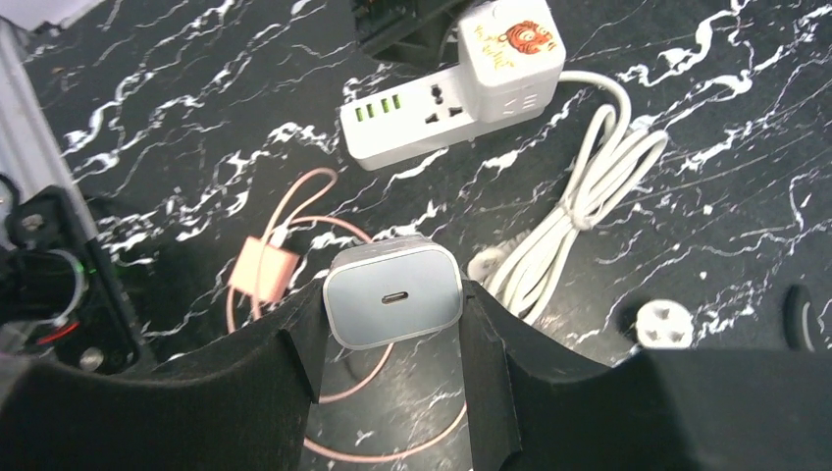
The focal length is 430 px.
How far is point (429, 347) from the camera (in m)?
0.333
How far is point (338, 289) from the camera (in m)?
0.129
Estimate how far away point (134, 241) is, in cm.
39.2
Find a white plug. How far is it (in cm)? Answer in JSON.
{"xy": [493, 92], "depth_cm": 26.6}
